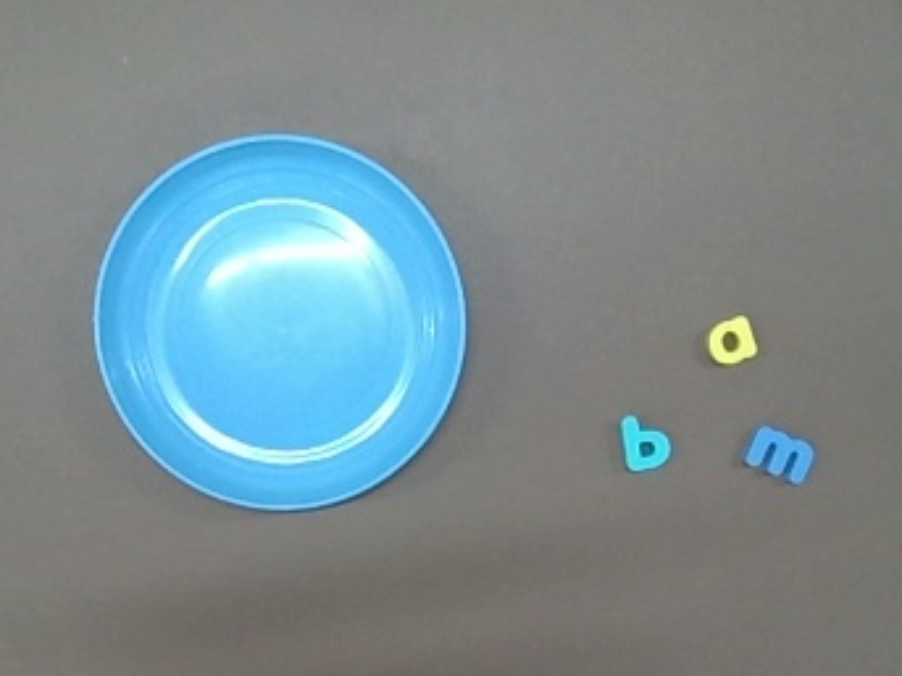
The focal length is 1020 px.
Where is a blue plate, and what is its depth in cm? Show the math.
Location: (277, 306)
Edge pixels: (93, 323), (464, 323)
Span in pixels = 464 - 93 = 371 px
Physical span ≈ 19.9 cm
Distance from the camera = focal length · physical span / span in pixels = 1020 · 19.9 / 371 = 54.7 cm
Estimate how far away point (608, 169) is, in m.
0.560
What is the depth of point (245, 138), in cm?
54.1
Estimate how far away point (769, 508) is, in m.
0.589
